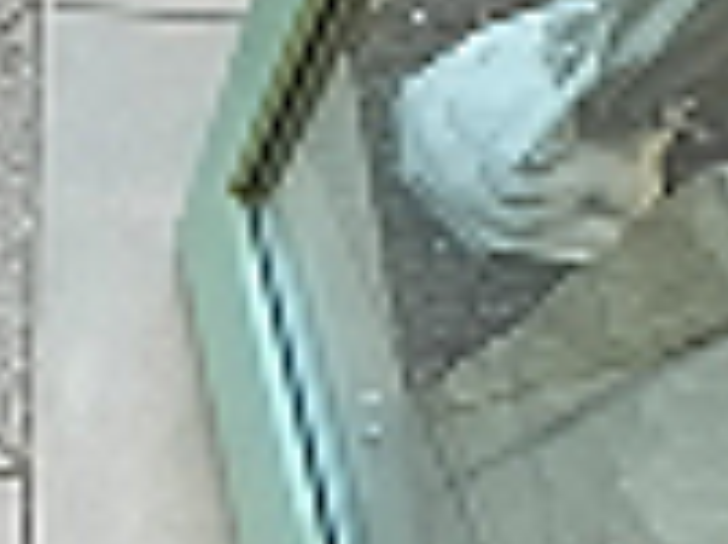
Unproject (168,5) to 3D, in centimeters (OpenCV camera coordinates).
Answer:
(-29.3, -39.9, 143.0)

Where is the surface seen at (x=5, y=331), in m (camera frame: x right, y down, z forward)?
(-0.422, 0.071, 1.116)

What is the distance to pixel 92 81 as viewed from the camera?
1.34m

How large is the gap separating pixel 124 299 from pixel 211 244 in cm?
15.2

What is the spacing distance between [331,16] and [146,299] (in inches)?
19.27

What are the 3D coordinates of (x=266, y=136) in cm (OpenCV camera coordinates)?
(-10.1, -13.8, 98.6)

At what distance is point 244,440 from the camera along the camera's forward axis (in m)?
1.04

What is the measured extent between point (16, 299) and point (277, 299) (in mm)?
347

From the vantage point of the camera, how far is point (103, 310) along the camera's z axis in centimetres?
117.2

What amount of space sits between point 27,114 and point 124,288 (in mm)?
293

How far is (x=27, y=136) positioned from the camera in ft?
4.13

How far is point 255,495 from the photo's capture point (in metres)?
1.02

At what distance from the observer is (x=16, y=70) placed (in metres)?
1.30

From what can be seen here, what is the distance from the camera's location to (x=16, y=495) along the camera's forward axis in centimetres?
102.6

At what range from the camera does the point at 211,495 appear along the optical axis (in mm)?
1096

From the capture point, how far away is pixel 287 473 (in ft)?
3.16
